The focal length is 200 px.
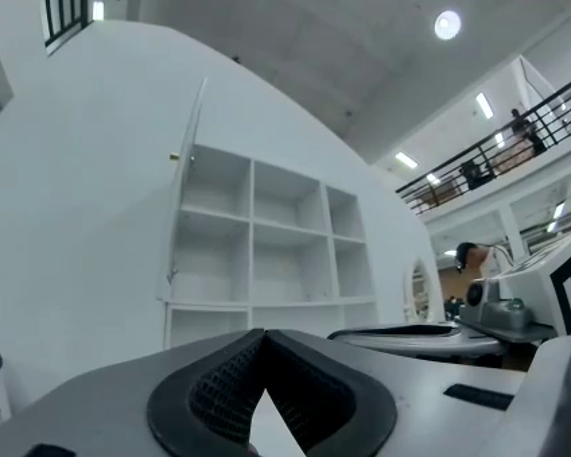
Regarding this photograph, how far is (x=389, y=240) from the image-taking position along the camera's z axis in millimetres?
1695

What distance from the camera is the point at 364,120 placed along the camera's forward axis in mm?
4957

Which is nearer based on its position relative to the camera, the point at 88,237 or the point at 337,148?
the point at 88,237

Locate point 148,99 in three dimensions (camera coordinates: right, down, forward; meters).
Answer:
(-0.840, -0.833, 0.985)

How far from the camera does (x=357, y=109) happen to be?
16.140ft

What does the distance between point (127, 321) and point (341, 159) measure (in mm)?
1865

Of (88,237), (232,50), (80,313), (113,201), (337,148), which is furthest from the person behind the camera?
(232,50)

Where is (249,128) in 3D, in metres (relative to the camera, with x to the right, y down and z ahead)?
(-0.235, -0.693, 1.308)

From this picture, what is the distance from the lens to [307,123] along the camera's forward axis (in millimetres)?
1711

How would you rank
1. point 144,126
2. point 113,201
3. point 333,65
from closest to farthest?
1. point 113,201
2. point 144,126
3. point 333,65

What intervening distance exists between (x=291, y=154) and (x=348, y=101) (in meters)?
4.497

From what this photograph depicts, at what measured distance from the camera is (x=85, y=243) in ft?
1.990

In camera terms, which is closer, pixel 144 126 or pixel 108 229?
pixel 108 229

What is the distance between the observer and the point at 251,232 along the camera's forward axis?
767 mm

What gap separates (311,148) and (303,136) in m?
0.128

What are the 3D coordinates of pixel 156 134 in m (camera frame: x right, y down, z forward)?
(-0.705, -0.536, 0.939)

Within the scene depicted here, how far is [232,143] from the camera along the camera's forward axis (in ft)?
3.865

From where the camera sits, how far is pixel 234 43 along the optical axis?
3.122m

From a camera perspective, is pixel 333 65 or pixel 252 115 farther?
pixel 333 65

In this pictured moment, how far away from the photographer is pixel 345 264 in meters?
1.169

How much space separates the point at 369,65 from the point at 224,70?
13.586 feet

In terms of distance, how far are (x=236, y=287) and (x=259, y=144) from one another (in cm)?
94.7

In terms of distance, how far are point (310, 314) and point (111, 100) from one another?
1730mm
